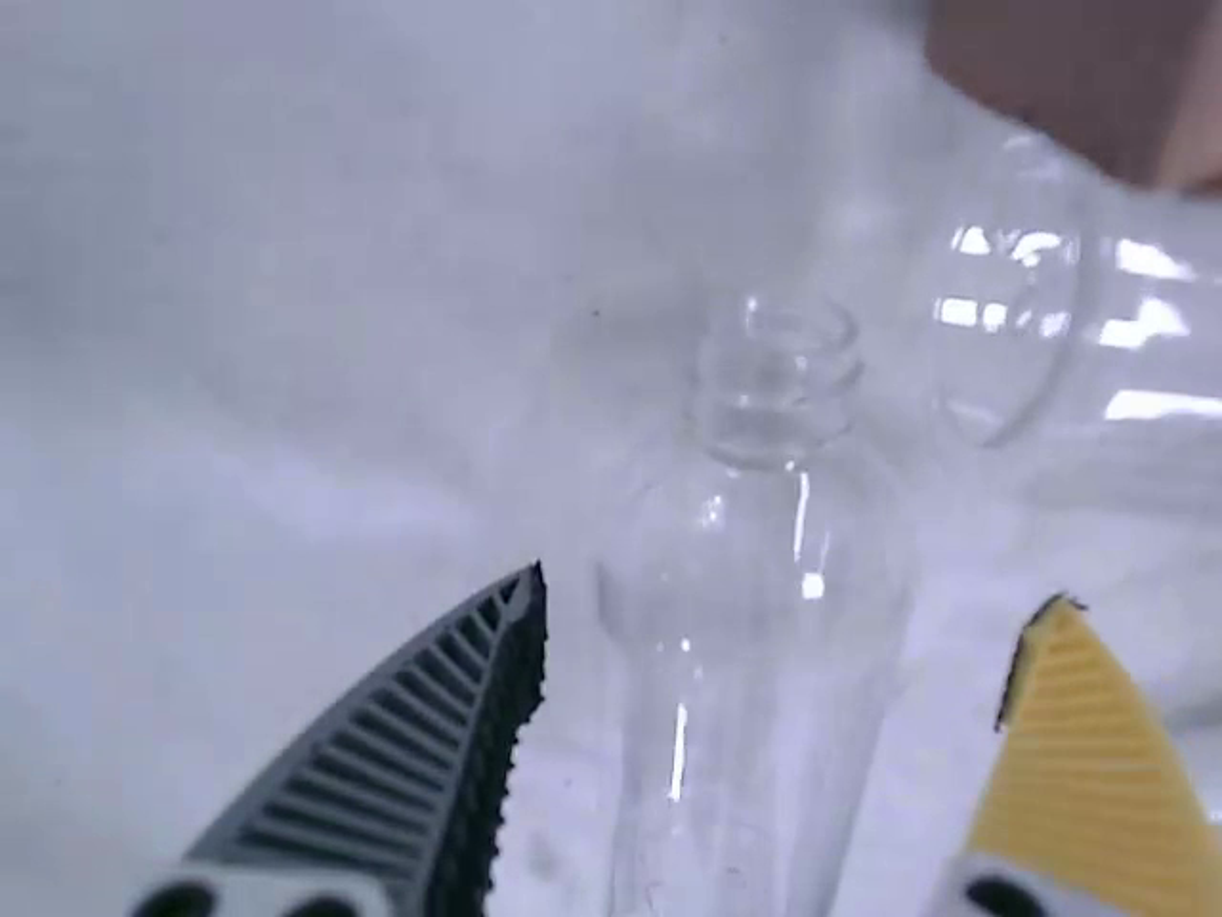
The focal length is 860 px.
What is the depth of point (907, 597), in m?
0.144
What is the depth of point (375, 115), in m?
0.105
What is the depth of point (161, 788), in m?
0.179
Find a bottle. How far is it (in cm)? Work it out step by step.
Pixel: (753, 583)
Endpoints: (600, 606), (904, 606)
Apparent span = 904 - 600 = 304 px
Real span ≈ 5.1 cm
Depth = focal length · real span / apparent span = 860 · 5.1 / 304 = 14.4 cm
